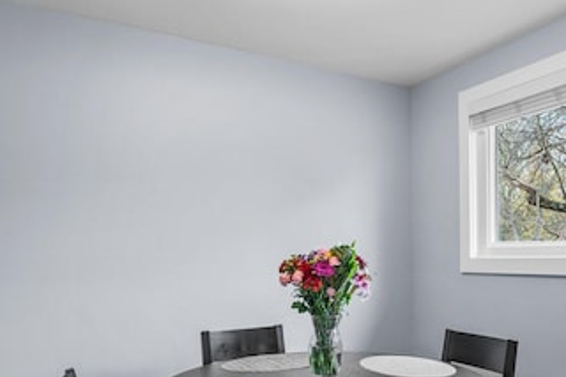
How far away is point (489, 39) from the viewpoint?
2.73m

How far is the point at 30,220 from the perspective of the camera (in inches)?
98.3

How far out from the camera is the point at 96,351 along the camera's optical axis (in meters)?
2.51

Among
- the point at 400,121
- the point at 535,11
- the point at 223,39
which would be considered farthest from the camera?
the point at 400,121

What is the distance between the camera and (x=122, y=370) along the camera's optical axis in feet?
8.35

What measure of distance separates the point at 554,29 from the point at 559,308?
1354mm

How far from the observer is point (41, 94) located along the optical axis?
2.59 metres

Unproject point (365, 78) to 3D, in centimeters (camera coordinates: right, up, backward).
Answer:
(54, 68, -337)

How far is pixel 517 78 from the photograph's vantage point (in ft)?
8.64

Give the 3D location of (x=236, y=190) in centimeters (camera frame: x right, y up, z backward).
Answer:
(-24, -2, -291)

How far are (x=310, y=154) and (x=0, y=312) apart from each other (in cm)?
175

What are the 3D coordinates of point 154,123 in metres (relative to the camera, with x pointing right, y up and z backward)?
(-0.63, 0.31, -2.78)

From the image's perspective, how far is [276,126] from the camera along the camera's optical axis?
10.0 ft

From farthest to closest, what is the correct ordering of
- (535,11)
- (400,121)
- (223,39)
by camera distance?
(400,121) > (223,39) > (535,11)

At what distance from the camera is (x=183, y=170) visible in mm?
2803

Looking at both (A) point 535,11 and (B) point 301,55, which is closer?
(A) point 535,11

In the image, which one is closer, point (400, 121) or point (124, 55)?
point (124, 55)

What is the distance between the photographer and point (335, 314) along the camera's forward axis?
1.72 m

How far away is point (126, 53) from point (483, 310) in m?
2.28

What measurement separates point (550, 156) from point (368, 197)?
1.11 m

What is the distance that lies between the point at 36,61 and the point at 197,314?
1.39 meters

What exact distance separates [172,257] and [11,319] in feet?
2.43

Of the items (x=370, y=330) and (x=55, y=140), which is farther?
(x=370, y=330)
